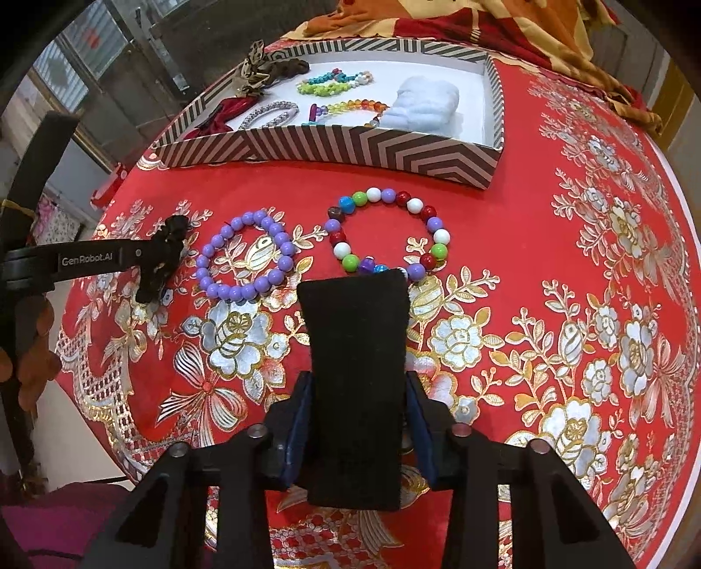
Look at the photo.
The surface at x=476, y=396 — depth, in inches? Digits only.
4.7
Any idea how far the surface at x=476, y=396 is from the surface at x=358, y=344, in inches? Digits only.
2.6
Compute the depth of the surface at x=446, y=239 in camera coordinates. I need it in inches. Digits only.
5.5
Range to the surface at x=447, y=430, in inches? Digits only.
3.0
